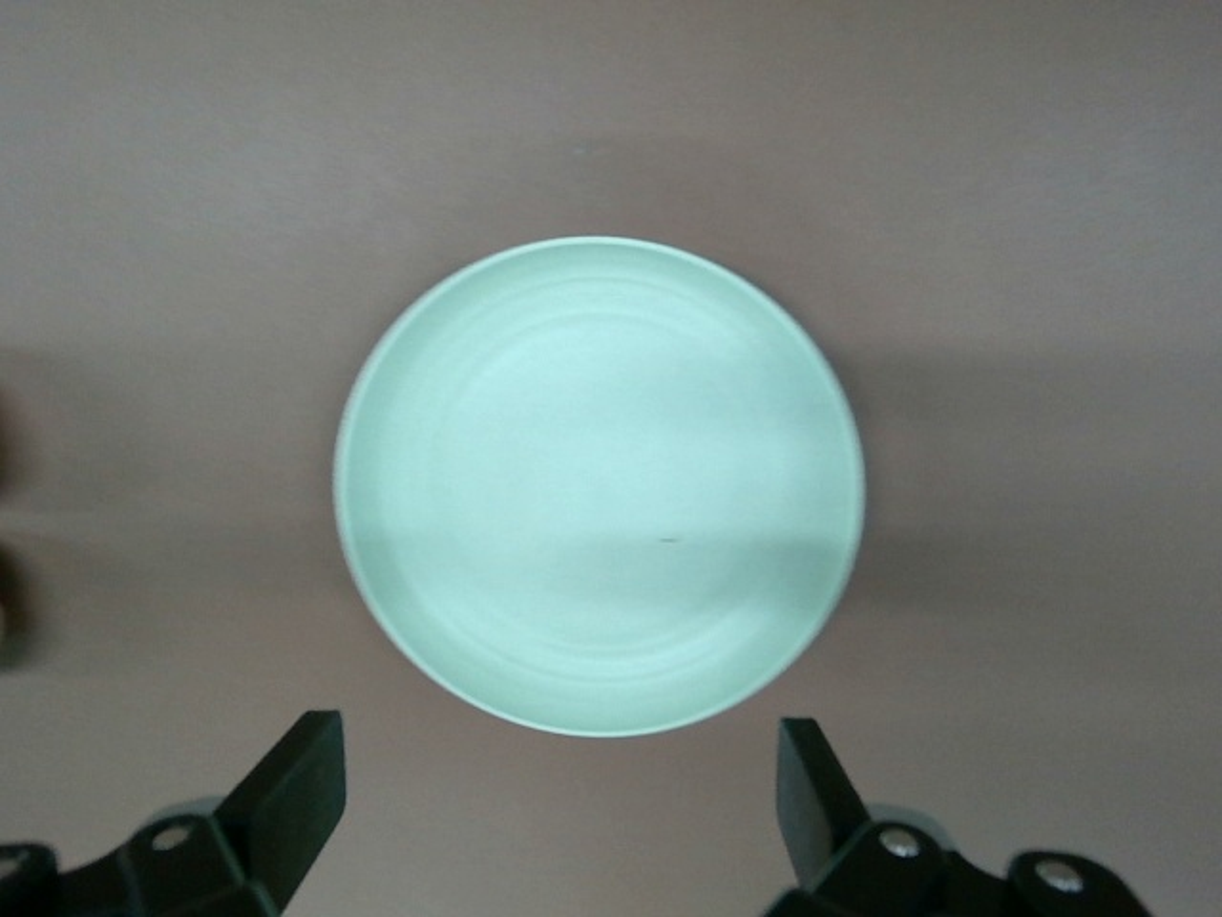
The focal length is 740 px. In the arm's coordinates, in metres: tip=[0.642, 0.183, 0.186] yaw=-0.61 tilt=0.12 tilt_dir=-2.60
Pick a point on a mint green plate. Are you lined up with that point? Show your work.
Mint green plate: pixel (600, 491)
Spot straight below the gripper: (607, 502)
Offset right in the image ≈ -0.003 m
Offset up in the image ≈ 0.005 m
Image right, in the arm's axes = (cos(yaw), sin(yaw)) = (cos(-0.61), sin(-0.61)) = (0.820, -0.573)
Image up, in the arm's axes = (-sin(yaw), cos(yaw)) = (0.573, 0.820)
Move = offset right × image right + offset up × image up = -0.003 × (0.820, -0.573) + 0.005 × (0.573, 0.820) = (0.000, 0.006) m
New position = tip + move = (0.642, 0.183) + (0.000, 0.006) = (0.642, 0.189) m
Length of the move = √(0.000² + 0.006²) = 0.006 m
Lined up (within 0.02 m)? 0.006 < 0.02, so yes
